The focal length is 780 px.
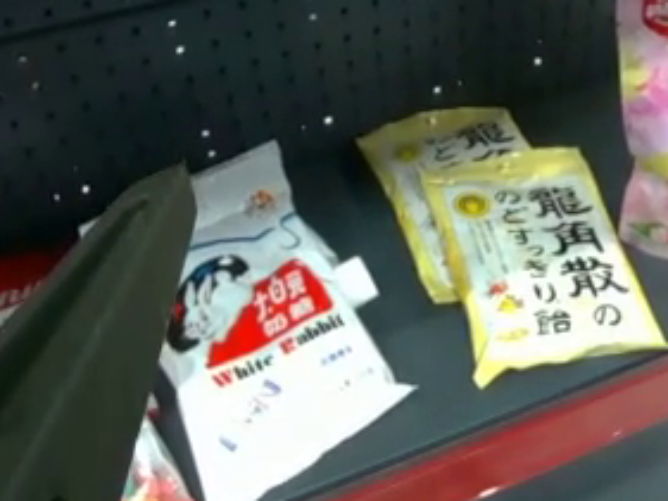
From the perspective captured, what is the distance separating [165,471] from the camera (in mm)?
467

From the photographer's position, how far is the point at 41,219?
2.060ft

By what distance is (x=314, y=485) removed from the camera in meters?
0.47

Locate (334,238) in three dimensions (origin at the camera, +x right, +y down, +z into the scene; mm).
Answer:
(2, -9, 592)

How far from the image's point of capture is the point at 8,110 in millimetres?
563

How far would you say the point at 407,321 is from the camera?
0.53 m

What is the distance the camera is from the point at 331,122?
64.5 cm

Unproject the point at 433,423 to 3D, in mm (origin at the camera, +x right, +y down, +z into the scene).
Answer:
(63, 108, 482)

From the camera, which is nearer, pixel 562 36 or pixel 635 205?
pixel 635 205

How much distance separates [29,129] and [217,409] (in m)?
0.25

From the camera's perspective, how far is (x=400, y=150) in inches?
24.72

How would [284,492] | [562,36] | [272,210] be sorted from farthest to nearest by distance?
[562,36]
[272,210]
[284,492]

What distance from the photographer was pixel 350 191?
2.051 feet

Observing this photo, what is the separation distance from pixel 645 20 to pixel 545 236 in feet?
0.53

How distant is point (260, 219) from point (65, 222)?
0.18 metres

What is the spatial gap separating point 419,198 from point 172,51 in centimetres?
20.6

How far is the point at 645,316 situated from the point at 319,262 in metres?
0.22

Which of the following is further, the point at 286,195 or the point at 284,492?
the point at 286,195

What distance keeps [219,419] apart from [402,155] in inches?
10.28

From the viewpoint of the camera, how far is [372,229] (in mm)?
594

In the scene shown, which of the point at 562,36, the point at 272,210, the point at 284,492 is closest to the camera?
the point at 284,492

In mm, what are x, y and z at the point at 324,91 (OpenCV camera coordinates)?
(-6, -127, 624)

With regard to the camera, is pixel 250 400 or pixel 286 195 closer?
pixel 250 400
